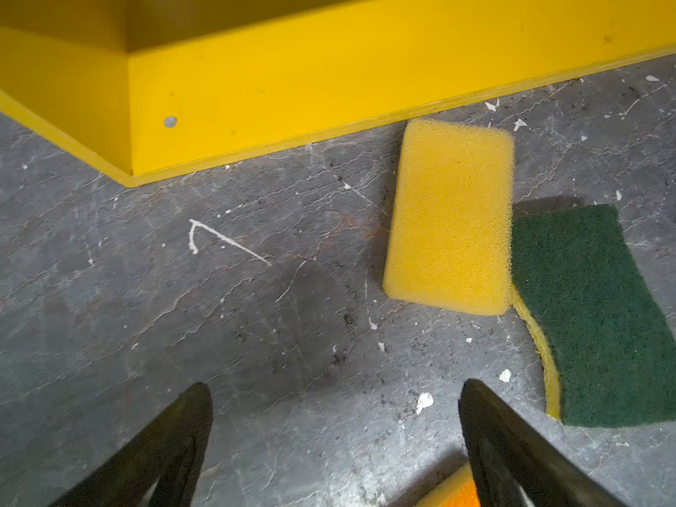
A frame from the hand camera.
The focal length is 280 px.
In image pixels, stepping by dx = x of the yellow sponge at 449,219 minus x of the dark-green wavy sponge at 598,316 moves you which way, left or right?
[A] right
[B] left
[B]
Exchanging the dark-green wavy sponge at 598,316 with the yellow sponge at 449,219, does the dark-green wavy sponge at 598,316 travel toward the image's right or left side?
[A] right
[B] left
[B]
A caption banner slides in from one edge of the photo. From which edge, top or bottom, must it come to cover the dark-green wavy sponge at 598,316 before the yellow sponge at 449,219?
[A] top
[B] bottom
[B]
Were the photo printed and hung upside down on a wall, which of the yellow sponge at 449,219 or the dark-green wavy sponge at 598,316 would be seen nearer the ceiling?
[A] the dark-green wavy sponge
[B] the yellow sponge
[A]
